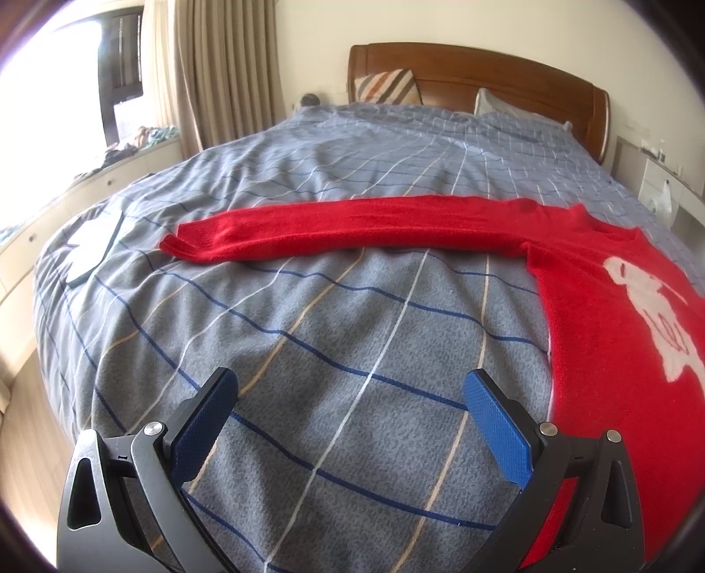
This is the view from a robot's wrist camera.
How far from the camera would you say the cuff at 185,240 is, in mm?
It's about 229 mm away.
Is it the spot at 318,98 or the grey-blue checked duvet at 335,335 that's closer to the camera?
The grey-blue checked duvet at 335,335, it seems.
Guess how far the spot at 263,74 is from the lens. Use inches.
It's about 62.4 in away.
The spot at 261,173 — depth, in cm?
Somewhere near 37.6 cm.
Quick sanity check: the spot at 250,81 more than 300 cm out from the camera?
no
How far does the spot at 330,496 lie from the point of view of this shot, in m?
0.084 m.
